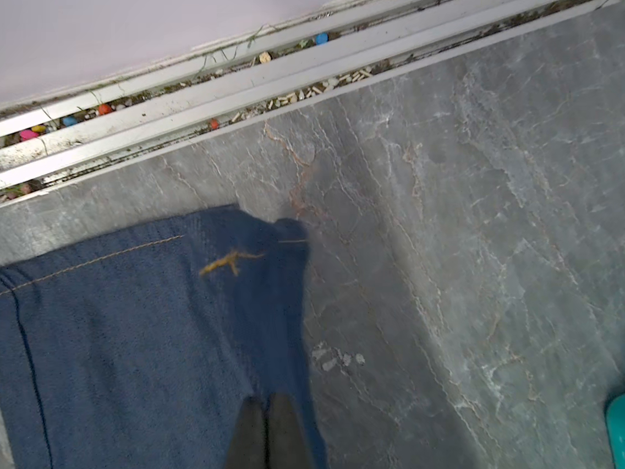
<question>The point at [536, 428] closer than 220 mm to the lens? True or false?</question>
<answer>False.</answer>
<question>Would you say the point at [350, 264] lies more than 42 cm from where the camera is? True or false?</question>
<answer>False.</answer>
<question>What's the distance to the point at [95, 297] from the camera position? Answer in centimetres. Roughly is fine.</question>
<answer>It's 22 cm away.</answer>
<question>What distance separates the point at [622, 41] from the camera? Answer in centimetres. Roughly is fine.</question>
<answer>31 cm, roughly.</answer>
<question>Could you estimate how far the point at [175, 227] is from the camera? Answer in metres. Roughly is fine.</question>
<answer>The point at [175, 227] sits about 0.22 m away.</answer>
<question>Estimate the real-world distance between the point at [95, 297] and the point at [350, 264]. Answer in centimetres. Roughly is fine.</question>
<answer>About 17 cm apart.</answer>
